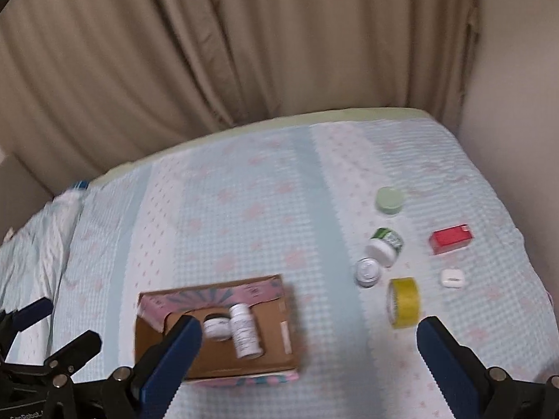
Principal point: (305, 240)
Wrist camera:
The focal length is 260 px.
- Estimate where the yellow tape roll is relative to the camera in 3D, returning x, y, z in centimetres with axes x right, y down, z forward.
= [16.8, 9.7, 40.9]
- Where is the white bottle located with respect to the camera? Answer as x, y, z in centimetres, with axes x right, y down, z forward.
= [-11.7, 15.8, 44.9]
